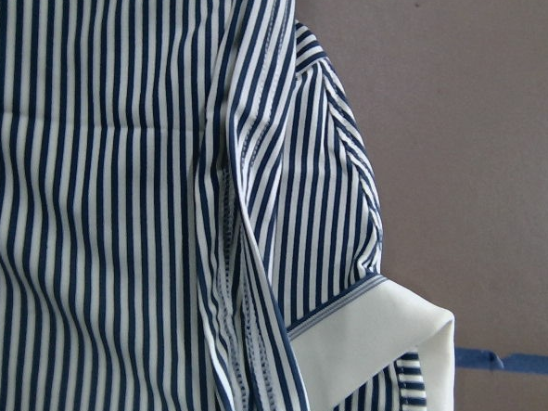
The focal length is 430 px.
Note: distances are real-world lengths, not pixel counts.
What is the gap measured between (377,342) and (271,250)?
0.06 m

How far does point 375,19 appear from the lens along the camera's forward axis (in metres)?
0.23

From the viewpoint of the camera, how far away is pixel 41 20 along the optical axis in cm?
19.7

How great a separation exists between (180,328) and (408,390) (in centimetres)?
10.8

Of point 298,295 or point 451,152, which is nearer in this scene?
point 298,295

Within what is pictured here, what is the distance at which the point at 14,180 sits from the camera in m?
0.19

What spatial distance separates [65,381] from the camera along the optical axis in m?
0.18

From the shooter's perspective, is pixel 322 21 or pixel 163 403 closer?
pixel 163 403

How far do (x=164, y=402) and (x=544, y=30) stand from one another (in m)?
0.28

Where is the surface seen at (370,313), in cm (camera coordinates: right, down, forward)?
(4.4, 4.9, 19.6)

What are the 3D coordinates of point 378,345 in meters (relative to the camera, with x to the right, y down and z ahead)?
(0.048, 0.064, 0.195)

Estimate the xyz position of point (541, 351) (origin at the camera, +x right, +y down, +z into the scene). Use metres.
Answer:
(0.140, 0.076, 0.224)

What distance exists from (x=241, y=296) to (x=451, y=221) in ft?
0.38

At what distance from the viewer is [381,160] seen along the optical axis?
0.719ft

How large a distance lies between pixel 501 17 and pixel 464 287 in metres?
0.15

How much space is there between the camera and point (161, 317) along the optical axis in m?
0.19

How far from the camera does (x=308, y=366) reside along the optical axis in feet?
0.64

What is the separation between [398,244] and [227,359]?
9.9cm

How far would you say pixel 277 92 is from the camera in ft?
0.67

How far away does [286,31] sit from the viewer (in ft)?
0.69

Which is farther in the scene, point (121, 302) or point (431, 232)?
point (431, 232)
